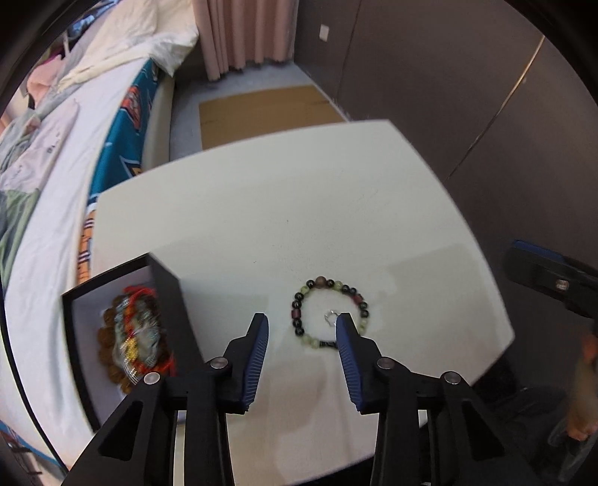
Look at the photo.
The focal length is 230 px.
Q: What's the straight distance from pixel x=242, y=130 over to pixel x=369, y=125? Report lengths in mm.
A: The distance is about 801 mm.
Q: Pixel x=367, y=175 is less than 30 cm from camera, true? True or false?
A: True
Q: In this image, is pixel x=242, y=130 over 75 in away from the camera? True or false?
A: False
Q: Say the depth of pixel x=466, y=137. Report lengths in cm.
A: Depth: 45 cm.
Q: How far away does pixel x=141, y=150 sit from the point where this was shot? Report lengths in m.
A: Approximately 0.45 m.
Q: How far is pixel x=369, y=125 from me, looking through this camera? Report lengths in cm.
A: About 29 cm.
